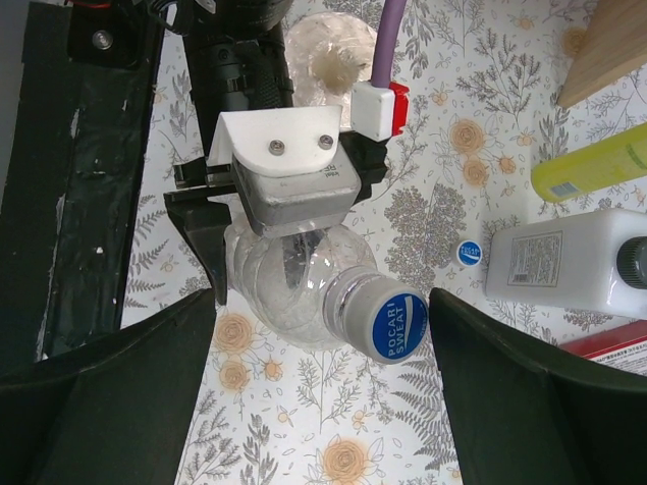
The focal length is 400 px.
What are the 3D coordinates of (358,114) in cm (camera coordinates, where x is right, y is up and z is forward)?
(1.4, 5.0, 15.7)

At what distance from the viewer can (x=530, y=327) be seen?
1.415 feet

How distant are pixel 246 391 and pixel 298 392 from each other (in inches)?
2.03

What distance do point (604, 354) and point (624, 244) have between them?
0.187 m

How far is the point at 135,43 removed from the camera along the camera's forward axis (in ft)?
1.336

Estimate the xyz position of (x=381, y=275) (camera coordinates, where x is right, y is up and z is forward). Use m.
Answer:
(0.022, -0.013, 0.152)

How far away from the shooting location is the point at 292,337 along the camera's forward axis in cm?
18.5

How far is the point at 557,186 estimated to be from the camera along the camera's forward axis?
16.22 inches

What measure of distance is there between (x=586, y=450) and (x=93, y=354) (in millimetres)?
94

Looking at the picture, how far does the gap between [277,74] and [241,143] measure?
0.098 meters

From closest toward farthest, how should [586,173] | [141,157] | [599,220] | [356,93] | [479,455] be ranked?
[479,455]
[356,93]
[599,220]
[586,173]
[141,157]

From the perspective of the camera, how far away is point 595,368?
7.7 cm

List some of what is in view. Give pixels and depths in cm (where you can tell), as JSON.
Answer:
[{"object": "clear bottle", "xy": [293, 293]}, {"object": "floral table", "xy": [334, 426], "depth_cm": 40.1}, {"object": "blue cap", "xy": [397, 326], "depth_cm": 14.0}, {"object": "white bottle", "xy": [569, 265], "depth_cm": 30.6}]

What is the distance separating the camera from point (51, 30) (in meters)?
0.405

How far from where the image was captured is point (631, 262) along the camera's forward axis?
0.258m

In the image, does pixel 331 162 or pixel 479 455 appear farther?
pixel 331 162

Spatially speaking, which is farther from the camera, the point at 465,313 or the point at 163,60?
the point at 163,60

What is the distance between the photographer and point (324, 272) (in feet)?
0.550
